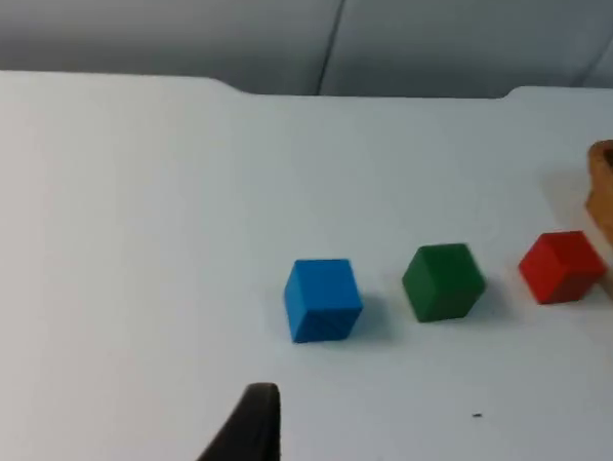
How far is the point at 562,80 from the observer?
3.083 feet

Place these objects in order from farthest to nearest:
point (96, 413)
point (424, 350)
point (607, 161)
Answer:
point (607, 161), point (424, 350), point (96, 413)

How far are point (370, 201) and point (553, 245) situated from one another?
18.2cm

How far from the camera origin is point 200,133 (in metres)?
0.675

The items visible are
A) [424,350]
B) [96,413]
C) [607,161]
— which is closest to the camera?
[96,413]

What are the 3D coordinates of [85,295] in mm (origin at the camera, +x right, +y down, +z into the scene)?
(-180, 53, 516)

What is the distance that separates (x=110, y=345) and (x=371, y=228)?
0.275 metres

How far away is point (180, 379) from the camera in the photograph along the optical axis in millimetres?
482

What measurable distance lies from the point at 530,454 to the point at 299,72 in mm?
536

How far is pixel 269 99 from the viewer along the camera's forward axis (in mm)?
740

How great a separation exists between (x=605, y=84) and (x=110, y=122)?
2.406 feet

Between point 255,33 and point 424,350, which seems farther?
point 255,33

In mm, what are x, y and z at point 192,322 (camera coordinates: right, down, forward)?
(-94, 76, 518)

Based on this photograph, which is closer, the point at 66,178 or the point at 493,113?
the point at 66,178

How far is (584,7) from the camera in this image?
0.843 meters

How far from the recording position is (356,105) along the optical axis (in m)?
0.765

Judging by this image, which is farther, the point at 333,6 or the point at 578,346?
the point at 333,6

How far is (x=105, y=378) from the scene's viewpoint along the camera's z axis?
47.1cm

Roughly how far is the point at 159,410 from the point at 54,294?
134 mm

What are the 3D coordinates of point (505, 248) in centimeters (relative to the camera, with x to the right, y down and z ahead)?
(20.5, 1.9, 64.8)

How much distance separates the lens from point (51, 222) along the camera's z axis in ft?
1.836

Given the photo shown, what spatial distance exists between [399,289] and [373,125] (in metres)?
0.240

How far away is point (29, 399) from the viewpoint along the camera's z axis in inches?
17.72
